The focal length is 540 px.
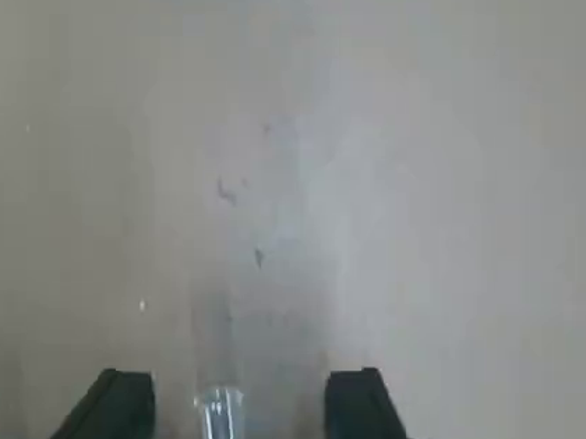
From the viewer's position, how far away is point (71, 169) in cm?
25.7

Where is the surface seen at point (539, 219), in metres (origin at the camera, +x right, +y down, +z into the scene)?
(0.114, 0.000, 0.254)

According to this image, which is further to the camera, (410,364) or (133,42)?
(133,42)

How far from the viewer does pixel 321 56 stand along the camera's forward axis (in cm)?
26.8

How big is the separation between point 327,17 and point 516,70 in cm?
9.7

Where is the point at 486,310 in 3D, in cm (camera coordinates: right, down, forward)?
(8.7, 4.1, 24.6)

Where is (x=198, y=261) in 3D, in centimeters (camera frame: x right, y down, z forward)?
(-4.4, 1.9, 24.9)

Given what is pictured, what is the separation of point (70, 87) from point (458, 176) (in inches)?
7.65

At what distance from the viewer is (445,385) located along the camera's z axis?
0.240m

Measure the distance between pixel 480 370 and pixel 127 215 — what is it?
0.577 ft

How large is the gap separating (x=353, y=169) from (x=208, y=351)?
10.8 centimetres

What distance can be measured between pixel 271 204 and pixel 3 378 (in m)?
0.146

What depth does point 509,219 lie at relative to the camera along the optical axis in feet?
0.832

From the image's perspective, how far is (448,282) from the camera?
24.8 centimetres

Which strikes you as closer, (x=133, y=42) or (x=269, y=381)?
(x=269, y=381)

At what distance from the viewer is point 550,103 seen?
0.264m

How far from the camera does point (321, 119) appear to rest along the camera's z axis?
0.859ft

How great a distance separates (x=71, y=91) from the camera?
26.4cm

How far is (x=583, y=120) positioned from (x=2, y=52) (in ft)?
0.951

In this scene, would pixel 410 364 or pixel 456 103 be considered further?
pixel 456 103

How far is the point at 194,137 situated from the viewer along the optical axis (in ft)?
0.853
